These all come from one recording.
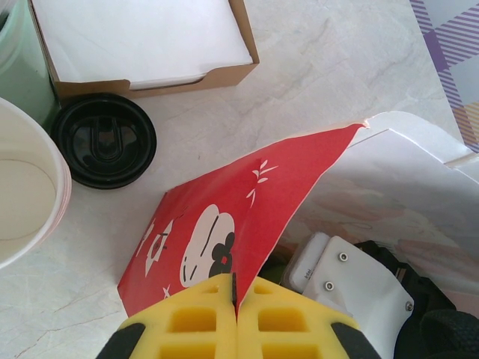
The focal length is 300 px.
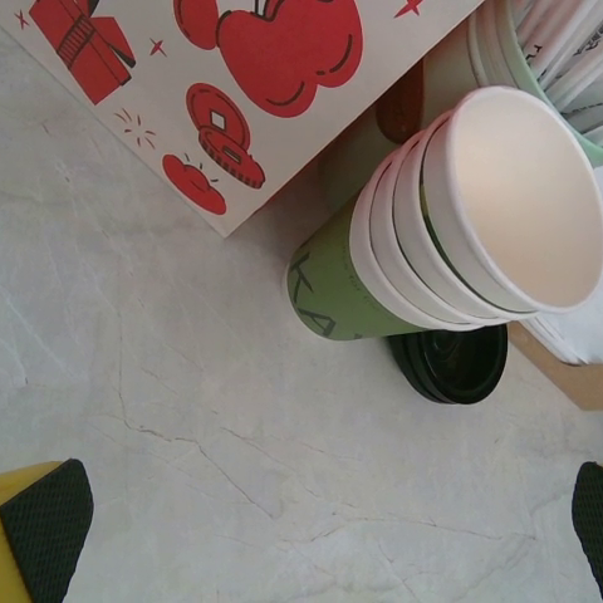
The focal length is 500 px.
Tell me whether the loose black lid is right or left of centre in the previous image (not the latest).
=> left
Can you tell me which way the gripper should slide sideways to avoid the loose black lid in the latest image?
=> left
